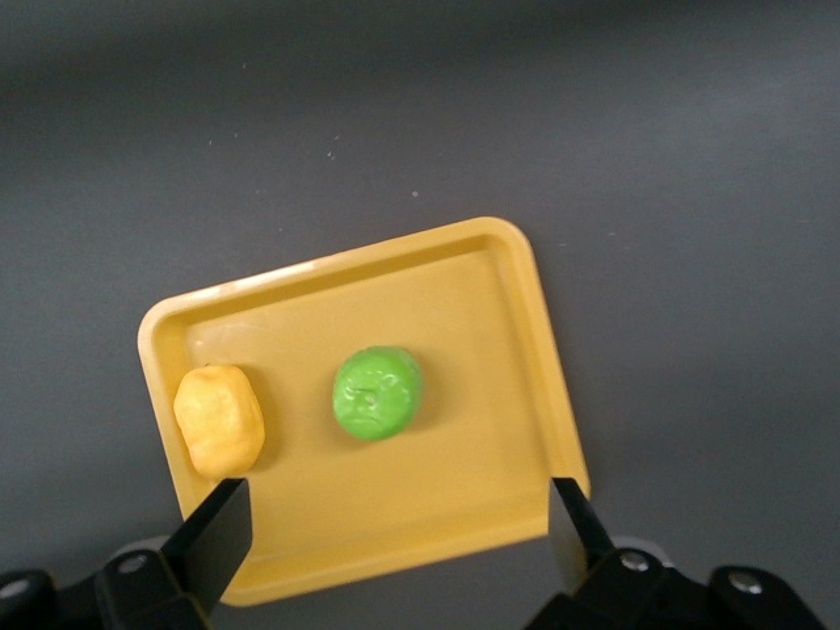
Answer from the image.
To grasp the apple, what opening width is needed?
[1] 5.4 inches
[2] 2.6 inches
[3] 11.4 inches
2
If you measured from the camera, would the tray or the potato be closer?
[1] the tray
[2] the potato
2
